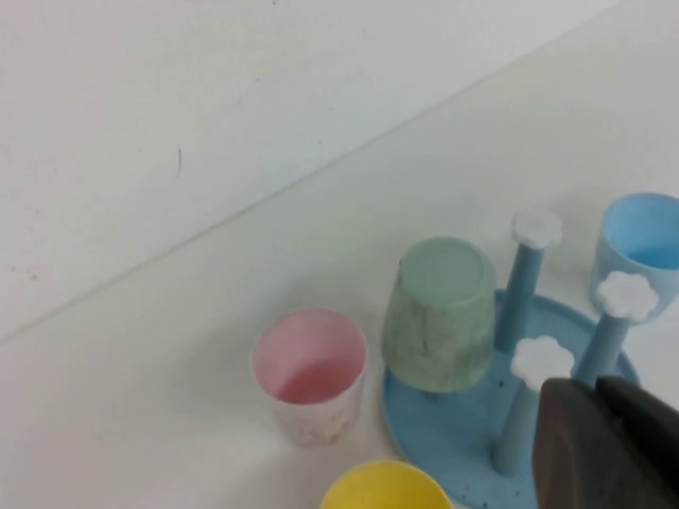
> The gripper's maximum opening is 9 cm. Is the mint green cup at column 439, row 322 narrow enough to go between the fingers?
Yes.
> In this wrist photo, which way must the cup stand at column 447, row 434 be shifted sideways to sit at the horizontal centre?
left
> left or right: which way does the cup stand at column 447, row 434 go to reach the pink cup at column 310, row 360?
left
